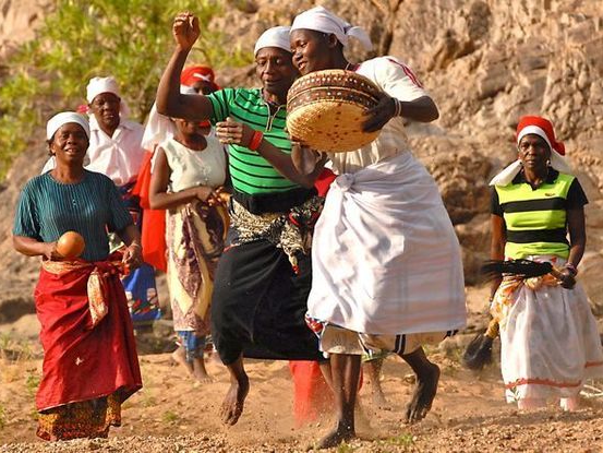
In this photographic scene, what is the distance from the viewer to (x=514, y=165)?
55.0 feet

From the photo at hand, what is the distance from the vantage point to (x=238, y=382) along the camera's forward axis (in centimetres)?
1365

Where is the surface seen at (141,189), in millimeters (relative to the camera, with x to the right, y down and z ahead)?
(-1207, -279, 19173)

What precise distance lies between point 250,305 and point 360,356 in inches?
46.8

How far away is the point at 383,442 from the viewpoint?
11.3 meters

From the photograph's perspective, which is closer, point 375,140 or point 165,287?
point 375,140

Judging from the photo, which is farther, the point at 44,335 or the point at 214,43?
the point at 214,43

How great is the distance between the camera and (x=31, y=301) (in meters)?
25.5

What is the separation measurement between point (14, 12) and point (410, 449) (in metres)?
25.3

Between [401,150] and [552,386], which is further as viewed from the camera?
[552,386]

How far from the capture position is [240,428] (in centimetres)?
1480

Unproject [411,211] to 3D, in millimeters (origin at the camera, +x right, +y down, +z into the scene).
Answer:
(522, -72, 12054)

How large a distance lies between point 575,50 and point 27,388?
334 inches

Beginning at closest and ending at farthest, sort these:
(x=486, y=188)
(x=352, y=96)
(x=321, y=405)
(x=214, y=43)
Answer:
(x=352, y=96)
(x=321, y=405)
(x=486, y=188)
(x=214, y=43)

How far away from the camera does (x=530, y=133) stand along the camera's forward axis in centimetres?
1651

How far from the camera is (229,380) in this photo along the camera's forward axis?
60.9ft

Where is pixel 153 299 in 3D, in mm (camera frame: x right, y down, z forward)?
(-1174, 579, 20157)

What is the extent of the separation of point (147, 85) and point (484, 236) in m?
6.08

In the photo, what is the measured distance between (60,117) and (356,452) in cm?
438

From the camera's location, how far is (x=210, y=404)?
17.5m

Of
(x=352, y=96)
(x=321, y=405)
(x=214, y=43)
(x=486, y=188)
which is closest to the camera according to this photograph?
(x=352, y=96)

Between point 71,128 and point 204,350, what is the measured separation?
4.60 meters

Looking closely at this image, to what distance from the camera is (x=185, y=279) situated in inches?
731
